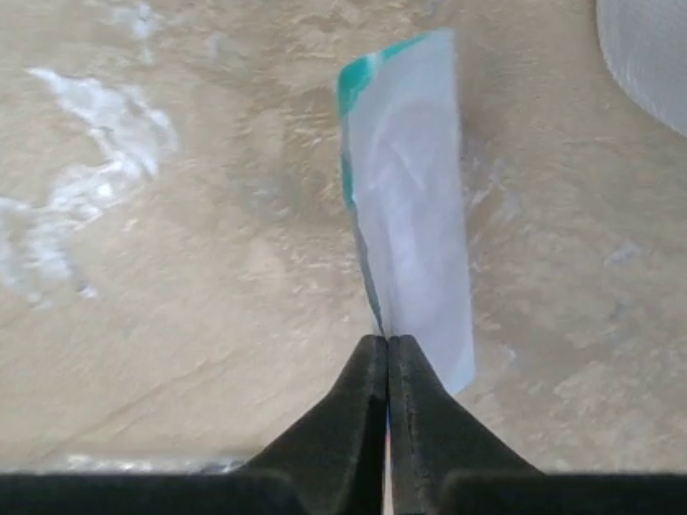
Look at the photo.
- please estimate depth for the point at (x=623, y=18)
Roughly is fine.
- roughly 15 centimeters
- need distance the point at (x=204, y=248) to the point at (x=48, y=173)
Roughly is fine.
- roughly 4 centimeters
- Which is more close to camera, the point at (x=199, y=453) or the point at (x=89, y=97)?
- the point at (x=89, y=97)
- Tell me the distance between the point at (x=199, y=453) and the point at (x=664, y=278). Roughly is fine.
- roughly 14 centimeters
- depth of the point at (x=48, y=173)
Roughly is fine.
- roughly 17 centimeters
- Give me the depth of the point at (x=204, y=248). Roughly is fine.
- roughly 18 centimeters
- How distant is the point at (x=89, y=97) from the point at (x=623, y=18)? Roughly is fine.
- roughly 12 centimeters
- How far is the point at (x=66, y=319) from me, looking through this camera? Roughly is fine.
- roughly 18 centimeters
